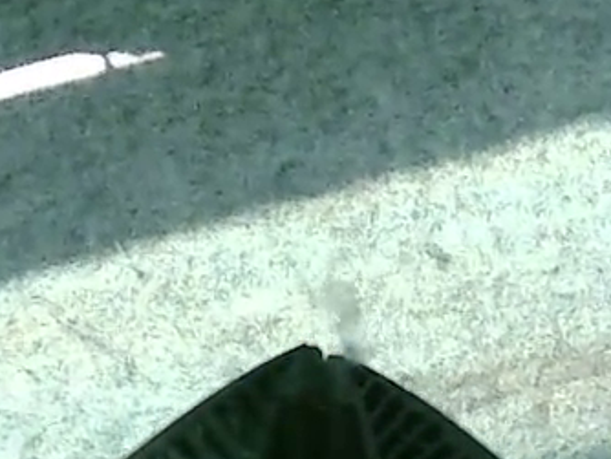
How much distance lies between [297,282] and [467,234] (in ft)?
0.161

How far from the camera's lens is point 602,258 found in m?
0.216

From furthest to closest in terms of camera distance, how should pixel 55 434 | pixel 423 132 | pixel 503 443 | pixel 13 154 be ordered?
pixel 13 154 > pixel 423 132 > pixel 55 434 > pixel 503 443

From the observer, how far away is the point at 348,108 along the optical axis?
9.93 inches

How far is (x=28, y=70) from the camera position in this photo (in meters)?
0.282

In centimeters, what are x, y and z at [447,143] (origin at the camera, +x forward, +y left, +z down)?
(24.0, -4.2, -2.5)

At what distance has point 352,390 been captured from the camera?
12.0 centimetres

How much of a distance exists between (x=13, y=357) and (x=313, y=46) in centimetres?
12.8

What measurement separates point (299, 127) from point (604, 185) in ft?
0.301

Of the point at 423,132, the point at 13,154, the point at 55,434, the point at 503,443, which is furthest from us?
the point at 13,154

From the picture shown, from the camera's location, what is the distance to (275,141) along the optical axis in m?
0.251

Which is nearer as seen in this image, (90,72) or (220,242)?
(220,242)

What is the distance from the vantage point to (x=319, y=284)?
228mm

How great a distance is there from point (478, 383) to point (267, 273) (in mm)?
65

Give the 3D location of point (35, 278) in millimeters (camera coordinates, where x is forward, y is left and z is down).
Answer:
(245, 77, 14)

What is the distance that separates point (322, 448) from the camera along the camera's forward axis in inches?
4.61

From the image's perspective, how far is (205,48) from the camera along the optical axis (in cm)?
27.2

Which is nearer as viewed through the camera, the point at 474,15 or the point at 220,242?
the point at 220,242

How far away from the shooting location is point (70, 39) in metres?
0.285

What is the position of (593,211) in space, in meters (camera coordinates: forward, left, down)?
(0.223, -0.080, -0.005)

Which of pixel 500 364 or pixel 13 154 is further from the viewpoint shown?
pixel 13 154

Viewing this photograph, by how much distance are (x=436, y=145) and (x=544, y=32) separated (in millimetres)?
53
